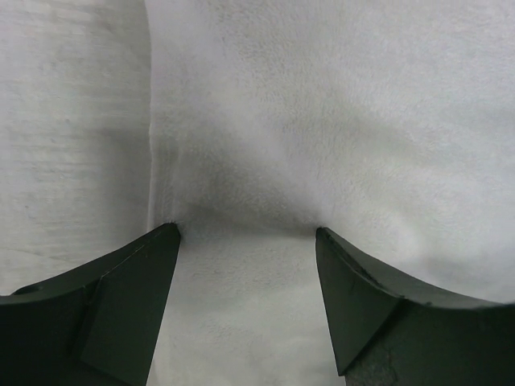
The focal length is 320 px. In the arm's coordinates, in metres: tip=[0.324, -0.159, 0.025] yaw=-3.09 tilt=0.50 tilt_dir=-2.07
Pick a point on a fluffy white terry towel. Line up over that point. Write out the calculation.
Fluffy white terry towel: pixel (355, 117)
Spot straight below the gripper: (242, 226)
Gap right in the image ~ 0.051 m
Gap up in the image ~ 0.050 m
Image right, in the arm's axes = (cos(yaw), sin(yaw)) = (cos(-3.09), sin(-3.09)) = (-0.999, -0.052)
Image up, in the arm's axes = (-sin(yaw), cos(yaw)) = (0.052, -0.999)
Move = gap right * image right + gap up * image up = 0.051 * (-0.999, -0.052) + 0.050 * (0.052, -0.999) = (-0.048, -0.053) m
Target = tip + move = (0.324, -0.159) + (-0.048, -0.053) = (0.276, -0.212) m
Distance to move = sqrt((-0.048)**2 + (-0.053)**2) = 0.072 m
Lined up before moving (within 0.02 m)? 0.072 >= 0.02, so no
